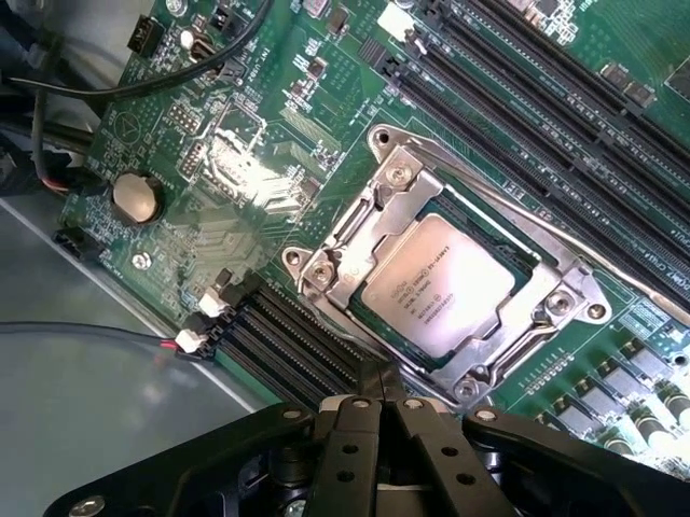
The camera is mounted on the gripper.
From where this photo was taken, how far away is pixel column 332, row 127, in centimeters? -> 15.2
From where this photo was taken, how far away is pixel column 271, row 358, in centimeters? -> 17.9
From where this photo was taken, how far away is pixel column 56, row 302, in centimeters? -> 16.6
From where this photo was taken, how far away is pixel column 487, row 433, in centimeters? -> 9.9
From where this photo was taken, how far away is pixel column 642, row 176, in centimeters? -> 13.0
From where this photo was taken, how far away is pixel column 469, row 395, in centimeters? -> 16.0
